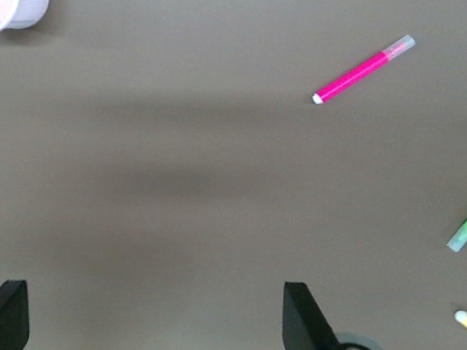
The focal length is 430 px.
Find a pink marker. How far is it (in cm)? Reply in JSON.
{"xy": [406, 44], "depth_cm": 50.4}
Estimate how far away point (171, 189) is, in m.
0.559
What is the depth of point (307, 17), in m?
0.503
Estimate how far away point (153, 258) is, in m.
0.584
